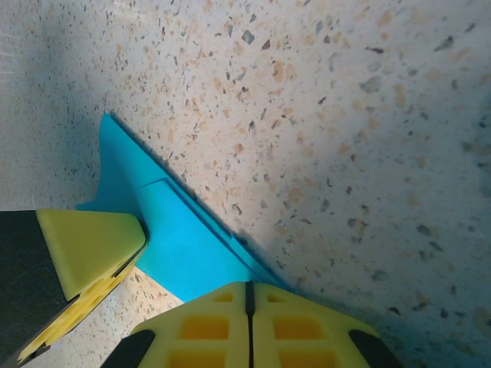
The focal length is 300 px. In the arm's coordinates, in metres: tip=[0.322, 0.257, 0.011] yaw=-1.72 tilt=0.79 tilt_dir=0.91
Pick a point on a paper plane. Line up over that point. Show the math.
Paper plane: pixel (176, 238)
Going straight down, the gripper lands at: (258, 294)
Gap right in the picture ~ -0.042 m
Gap up in the picture ~ 0.012 m
Picture right, in the arm's axes = (cos(yaw), sin(yaw)) = (cos(-1.72), sin(-1.72)) = (-0.149, -0.989)
Picture up, in the arm's axes = (-sin(yaw), cos(yaw)) = (0.989, -0.149)
Move = gap right * picture right + gap up * picture up = -0.042 * (-0.149, -0.989) + 0.012 * (0.989, -0.149) = (0.018, 0.040) m
Goal = tip + move = (0.322, 0.257) + (0.018, 0.040) = (0.340, 0.297) m
Distance to move = sqrt(0.018**2 + 0.040**2) = 0.044 m
Lined up before the move (within 0.02 m)? 0.044 >= 0.02, so no
